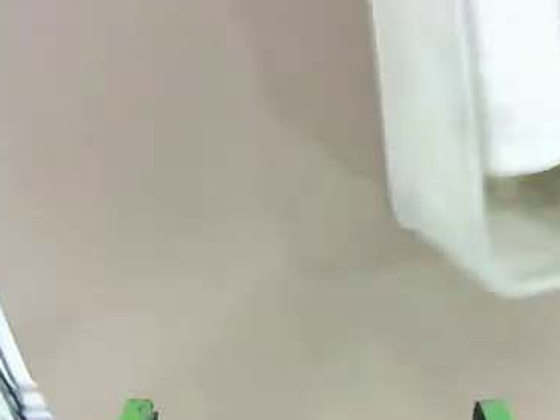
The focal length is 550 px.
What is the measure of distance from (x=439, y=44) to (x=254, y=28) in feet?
0.457

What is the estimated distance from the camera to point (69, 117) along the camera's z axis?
14.29 inches

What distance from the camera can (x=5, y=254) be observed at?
1.284 feet

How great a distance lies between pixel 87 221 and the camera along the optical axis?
0.388 meters

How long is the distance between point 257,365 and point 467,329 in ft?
0.579

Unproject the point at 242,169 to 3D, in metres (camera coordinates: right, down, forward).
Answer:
(-0.026, -0.028, 0.383)

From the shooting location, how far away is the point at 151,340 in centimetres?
42.0

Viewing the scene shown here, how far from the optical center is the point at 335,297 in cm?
41.7

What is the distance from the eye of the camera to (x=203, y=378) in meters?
0.434

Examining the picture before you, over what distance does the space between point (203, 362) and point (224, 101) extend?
20.6 cm

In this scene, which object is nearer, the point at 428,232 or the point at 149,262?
the point at 428,232

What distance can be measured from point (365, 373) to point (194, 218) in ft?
0.628

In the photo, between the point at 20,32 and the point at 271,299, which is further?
the point at 271,299

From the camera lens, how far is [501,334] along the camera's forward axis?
0.437 m

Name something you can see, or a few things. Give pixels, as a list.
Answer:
- white towel (515,55)

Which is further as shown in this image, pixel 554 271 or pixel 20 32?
pixel 20 32

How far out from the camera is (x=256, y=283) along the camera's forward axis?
41.1 cm

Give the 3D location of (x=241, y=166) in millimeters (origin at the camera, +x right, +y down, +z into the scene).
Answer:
(-27, -30, 382)
